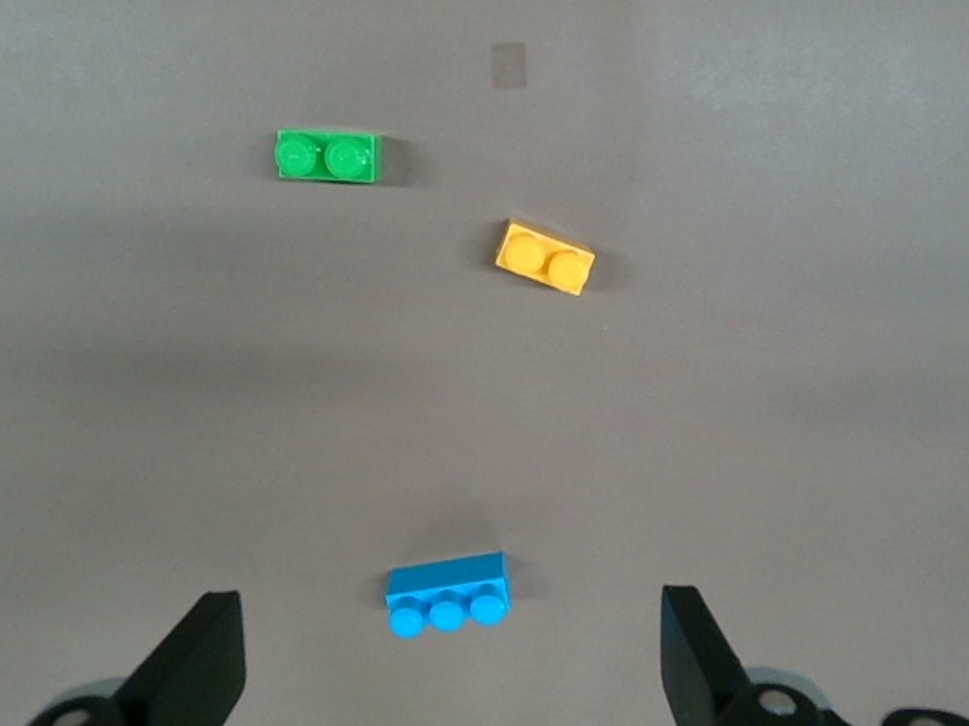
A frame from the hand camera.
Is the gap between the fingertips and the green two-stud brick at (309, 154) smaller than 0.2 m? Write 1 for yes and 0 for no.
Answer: 0
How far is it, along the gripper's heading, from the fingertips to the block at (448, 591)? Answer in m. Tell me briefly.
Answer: About 0.372 m, forward only.
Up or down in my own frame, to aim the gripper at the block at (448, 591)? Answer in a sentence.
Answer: To aim directly at the block at (448, 591), the end effector must shift, in its own frame, down.
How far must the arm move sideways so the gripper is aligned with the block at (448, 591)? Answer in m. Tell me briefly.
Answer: 0.031 m to the left, approximately.
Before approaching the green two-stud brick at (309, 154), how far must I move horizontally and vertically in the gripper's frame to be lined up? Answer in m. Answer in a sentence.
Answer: Shift 0.112 m to the left and 0.151 m up.
